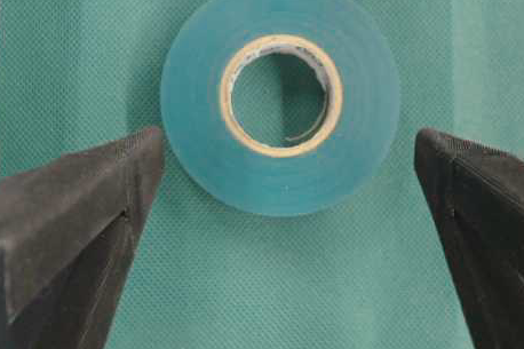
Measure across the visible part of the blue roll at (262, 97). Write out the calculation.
Real span ~ 7.1 cm
Endpoints: (161, 97), (398, 97)
Span in pixels = 398 - 161 = 237 px
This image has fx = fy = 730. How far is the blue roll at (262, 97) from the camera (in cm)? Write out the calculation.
Distance from the camera = focal length * real span / span in pixels = 730 * 7.1 / 237 = 21.9 cm
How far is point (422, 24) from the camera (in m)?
0.24
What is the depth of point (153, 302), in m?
0.23
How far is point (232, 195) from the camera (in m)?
0.21
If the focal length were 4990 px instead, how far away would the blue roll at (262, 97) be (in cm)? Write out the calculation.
Distance from the camera = focal length * real span / span in pixels = 4990 * 7.1 / 237 = 149.5 cm
